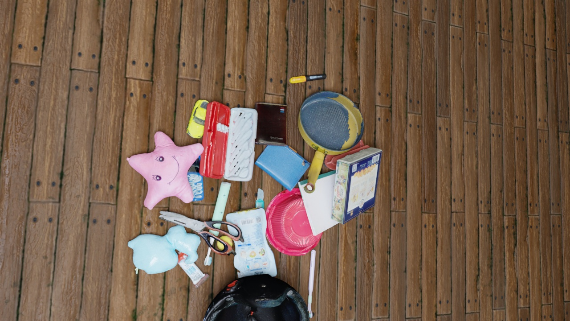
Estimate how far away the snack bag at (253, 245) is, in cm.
109.9
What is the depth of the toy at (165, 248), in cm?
101.0
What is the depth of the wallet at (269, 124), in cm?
114.7
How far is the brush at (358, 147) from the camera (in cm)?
122.0
